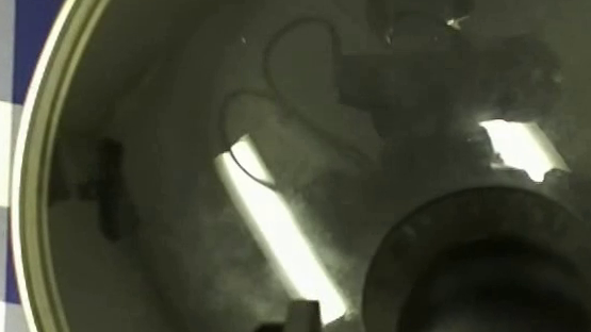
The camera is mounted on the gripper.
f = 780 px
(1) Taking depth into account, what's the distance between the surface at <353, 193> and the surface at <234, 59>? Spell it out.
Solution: Three inches.
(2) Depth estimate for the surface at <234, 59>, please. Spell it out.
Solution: Twelve inches.
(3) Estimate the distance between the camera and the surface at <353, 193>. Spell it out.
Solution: Twelve inches.
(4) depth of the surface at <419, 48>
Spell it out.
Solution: Twelve inches.
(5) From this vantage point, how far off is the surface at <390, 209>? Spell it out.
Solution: Twelve inches.
